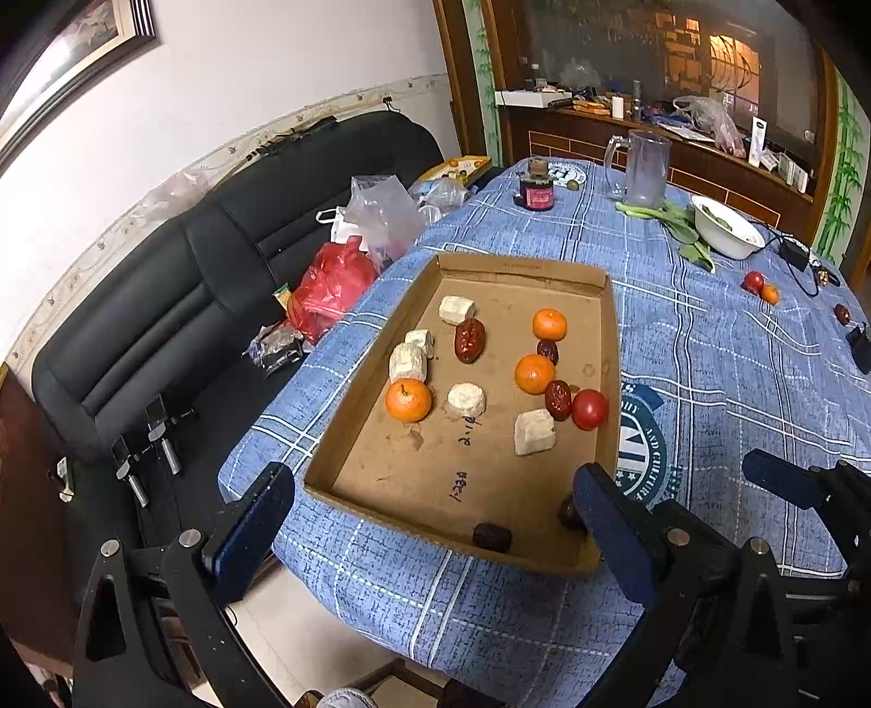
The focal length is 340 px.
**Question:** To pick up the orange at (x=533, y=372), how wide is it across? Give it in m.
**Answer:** 0.030

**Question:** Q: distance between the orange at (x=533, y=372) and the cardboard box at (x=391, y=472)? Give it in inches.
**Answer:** 5.4

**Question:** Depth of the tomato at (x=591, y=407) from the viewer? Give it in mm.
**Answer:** 235

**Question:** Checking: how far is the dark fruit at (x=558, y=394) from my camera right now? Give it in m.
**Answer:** 0.247

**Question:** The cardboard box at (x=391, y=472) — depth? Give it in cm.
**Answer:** 24.8

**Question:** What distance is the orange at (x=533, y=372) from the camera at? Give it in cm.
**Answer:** 26.2

